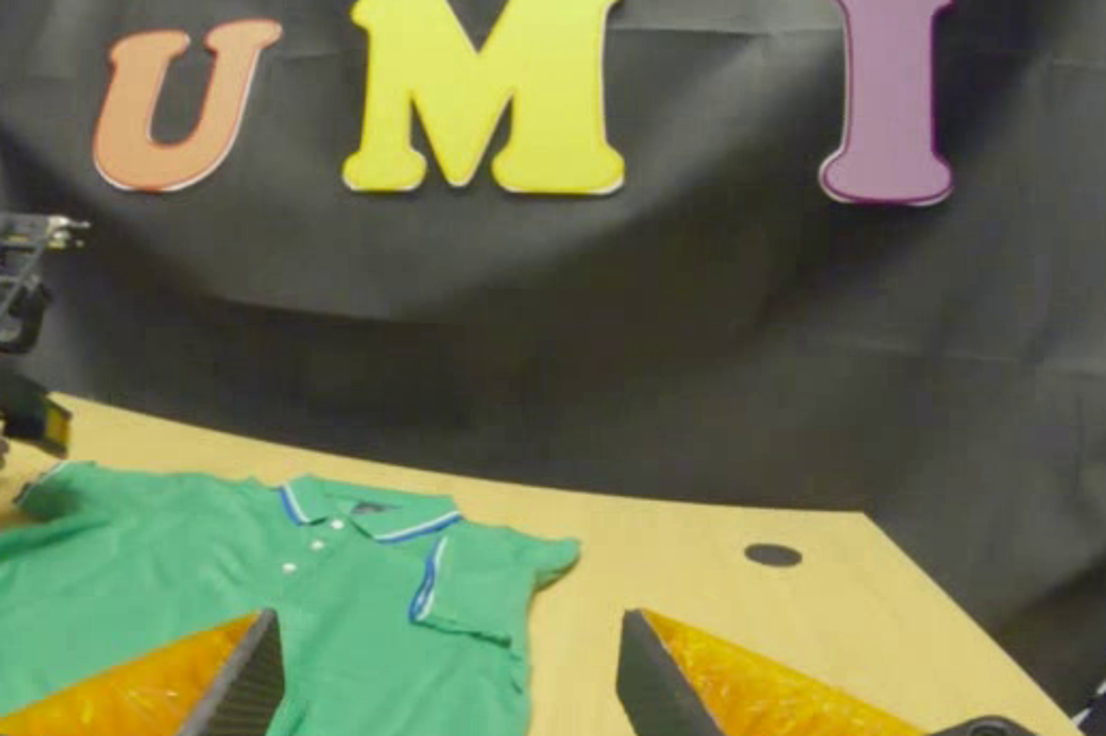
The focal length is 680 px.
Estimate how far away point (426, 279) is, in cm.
76.9
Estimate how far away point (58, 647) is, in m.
0.32
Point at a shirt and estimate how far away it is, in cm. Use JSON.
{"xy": [163, 548], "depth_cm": 46.6}
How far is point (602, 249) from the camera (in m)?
0.69
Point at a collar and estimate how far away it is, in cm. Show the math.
Position in the image: (392, 516)
Edge pixels: (281, 498), (453, 525)
Apparent span = sqrt((453 - 281)^2 + (525 - 498)^2) = 174 px
True span: about 15.4 cm
Depth = focal length * true span / apparent span = 680 * 15.4 / 174 = 60.2 cm
